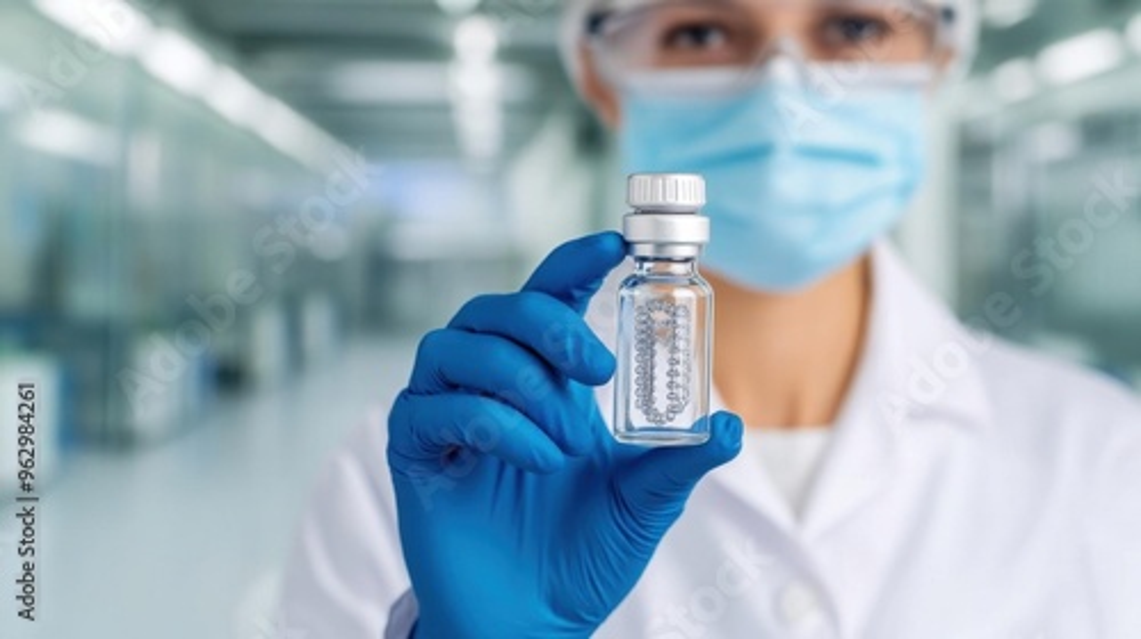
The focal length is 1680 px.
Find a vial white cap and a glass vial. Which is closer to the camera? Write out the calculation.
Vial white cap: at (667, 192), depth: about 48.6 cm
Glass vial: at (665, 316), depth: about 54.0 cm
Comparison: 48.6 < 54.0
Closer to the camera: vial white cap
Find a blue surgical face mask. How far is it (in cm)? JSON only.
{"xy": [783, 170], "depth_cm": 70.2}
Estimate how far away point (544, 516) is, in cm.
55.7
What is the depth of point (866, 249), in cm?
73.9
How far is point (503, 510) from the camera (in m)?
0.554
